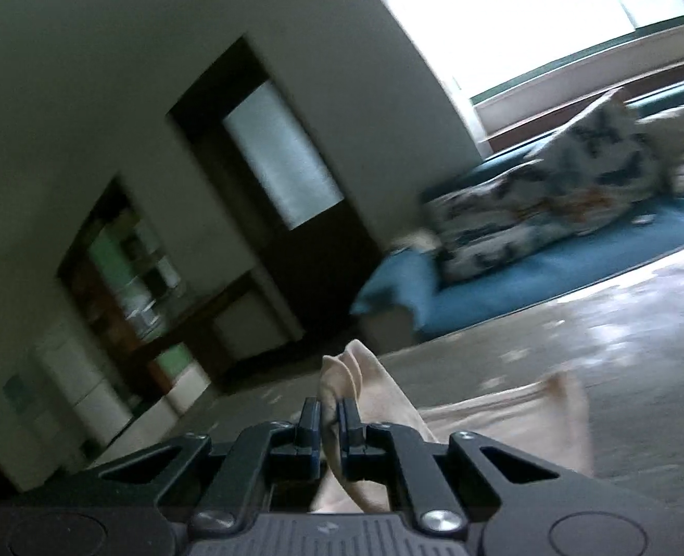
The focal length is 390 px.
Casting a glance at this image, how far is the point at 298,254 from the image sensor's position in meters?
2.70

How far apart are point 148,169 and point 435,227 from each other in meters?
2.17

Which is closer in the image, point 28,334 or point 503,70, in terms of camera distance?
point 503,70

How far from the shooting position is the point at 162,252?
2.96 m

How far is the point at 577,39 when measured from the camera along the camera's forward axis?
1780 millimetres

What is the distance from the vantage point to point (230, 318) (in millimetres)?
2921

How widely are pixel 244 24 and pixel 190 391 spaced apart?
3339 millimetres

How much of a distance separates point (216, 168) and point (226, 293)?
88.4 cm

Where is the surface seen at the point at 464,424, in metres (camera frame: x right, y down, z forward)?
(0.124, 0.144, 0.353)

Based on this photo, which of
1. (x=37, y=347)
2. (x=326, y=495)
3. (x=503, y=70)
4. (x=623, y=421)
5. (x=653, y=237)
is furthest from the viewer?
(x=37, y=347)

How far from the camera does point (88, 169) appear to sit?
2.75 metres

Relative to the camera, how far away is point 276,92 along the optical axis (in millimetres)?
2065

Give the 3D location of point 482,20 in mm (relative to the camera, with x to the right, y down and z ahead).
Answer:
(919, -1699, 1989)

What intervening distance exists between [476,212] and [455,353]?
129.0 cm

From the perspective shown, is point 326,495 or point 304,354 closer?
point 326,495

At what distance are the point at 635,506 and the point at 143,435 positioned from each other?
4074 mm

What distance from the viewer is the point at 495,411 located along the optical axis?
1.131 feet

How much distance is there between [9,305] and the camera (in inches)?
123.03

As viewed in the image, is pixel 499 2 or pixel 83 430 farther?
pixel 83 430

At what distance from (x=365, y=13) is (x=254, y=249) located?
1665 millimetres

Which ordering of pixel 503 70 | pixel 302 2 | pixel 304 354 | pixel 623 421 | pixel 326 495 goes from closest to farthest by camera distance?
pixel 623 421 → pixel 326 495 → pixel 302 2 → pixel 503 70 → pixel 304 354

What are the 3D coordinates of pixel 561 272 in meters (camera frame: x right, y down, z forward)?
(0.738, -0.034, 1.153)

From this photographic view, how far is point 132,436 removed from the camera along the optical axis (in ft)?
10.88
